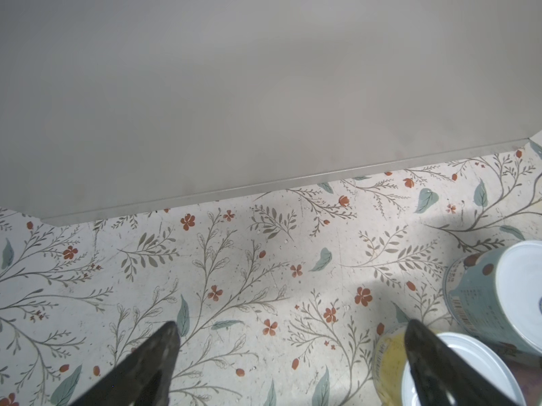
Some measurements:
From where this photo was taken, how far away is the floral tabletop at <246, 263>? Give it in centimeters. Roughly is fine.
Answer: ~24 cm.
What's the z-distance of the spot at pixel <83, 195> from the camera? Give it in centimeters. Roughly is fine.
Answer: ~23 cm.
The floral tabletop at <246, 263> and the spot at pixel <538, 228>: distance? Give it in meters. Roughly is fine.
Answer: ~0.30 m.
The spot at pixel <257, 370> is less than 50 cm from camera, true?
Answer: Yes.
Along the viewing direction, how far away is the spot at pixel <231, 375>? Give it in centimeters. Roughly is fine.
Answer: ~21 cm.
